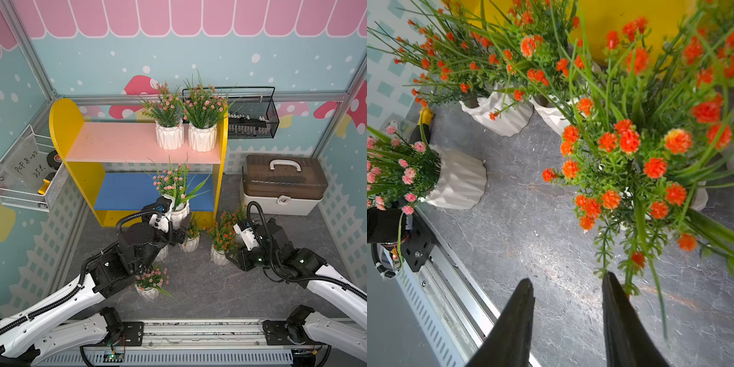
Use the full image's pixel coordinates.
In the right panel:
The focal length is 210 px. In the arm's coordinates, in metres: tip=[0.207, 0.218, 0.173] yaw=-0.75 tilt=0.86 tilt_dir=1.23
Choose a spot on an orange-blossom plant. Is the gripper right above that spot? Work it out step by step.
Orange-blossom plant: at (629, 158)
Going straight down, the gripper lands at: (624, 266)
Offset right in the image ≈ 0.035 m
Offset up in the image ≈ 0.058 m
Image right, in the arm's axes = (cos(yaw), sin(yaw)) = (cos(-0.75), sin(-0.75)) = (0.732, -0.682)
Image up, in the arm's axes = (-sin(yaw), cos(yaw)) = (0.682, 0.732)
Move = offset right × image right + offset up × image up = 0.035 × (0.732, -0.682) + 0.058 × (0.682, 0.732) = (0.065, 0.019) m
Target = tip + move = (0.207, 0.218) + (0.065, 0.019) = (0.272, 0.237) m
Length of the move = √(0.065² + 0.019²) = 0.068 m
Lined up (within 0.02 m)? 0.068 ≥ 0.02, so no
